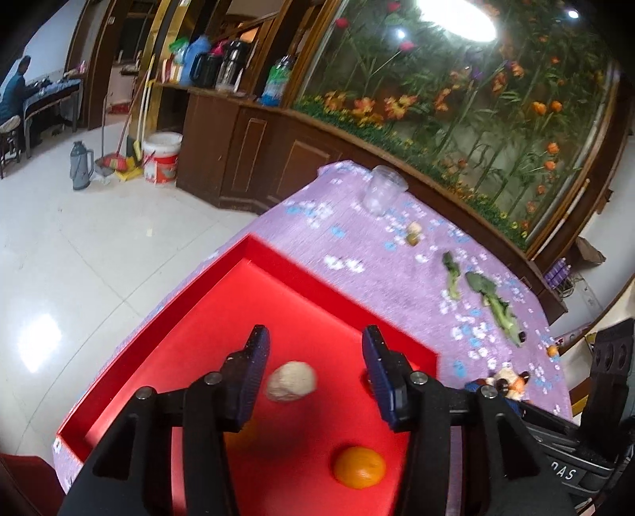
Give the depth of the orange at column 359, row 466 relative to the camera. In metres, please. About 0.122m.
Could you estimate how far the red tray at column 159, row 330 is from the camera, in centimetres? That's 14.1cm.
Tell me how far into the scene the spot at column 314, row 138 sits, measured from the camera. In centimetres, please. Approximately 121.6cm.
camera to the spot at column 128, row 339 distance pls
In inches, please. 6.0in from the camera.
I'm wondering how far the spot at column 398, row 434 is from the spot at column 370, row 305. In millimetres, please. Around 157mm.
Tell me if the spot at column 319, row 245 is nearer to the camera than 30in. Yes
